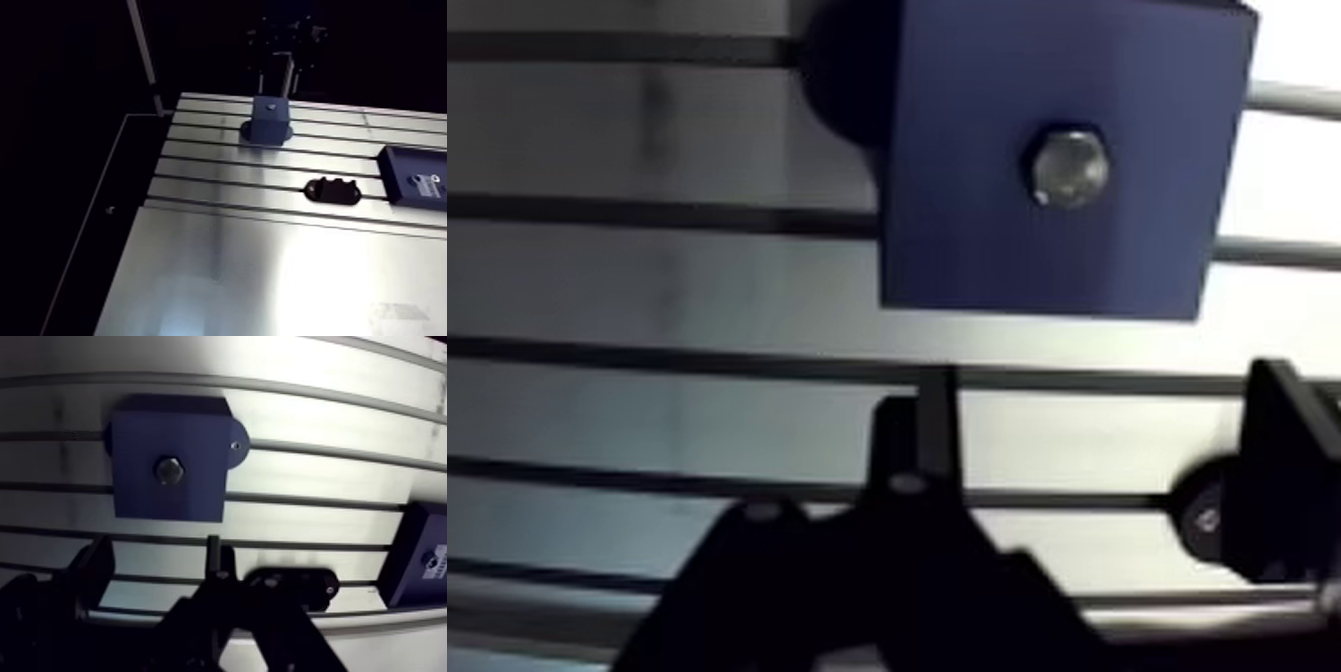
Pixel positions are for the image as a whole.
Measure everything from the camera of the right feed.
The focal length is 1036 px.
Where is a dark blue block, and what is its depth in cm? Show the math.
Position in the image: (1054, 157)
Edge pixels: (888, 117), (1234, 135)
Size in the image = sqrt((1234 - 888)^2 + (135 - 117)^2) = 346 px
Real size: about 7.4 cm
Depth = focal length * real size / size in the image = 1036 * 7.4 / 346 = 22.2 cm
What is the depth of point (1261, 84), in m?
0.287
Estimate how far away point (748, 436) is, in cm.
33.1
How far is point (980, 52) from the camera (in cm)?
20.3
